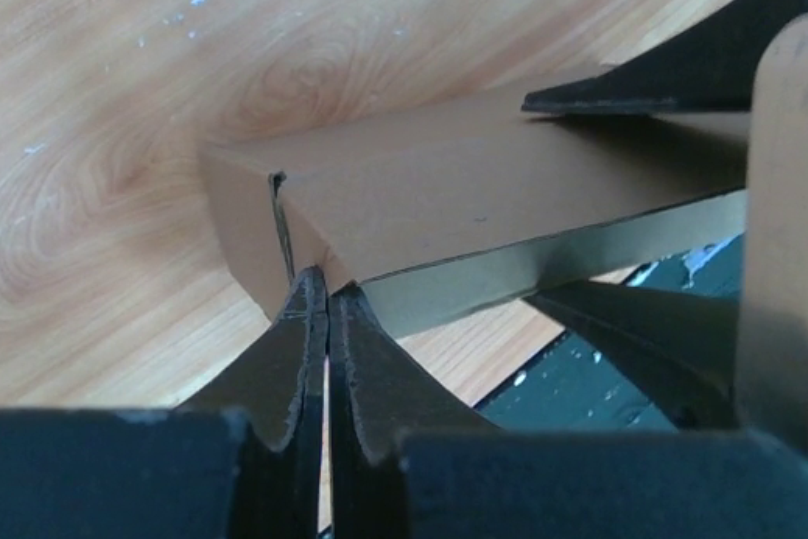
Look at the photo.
TCP lateral offset to the paper box at (474, 192):
right 3.4 centimetres
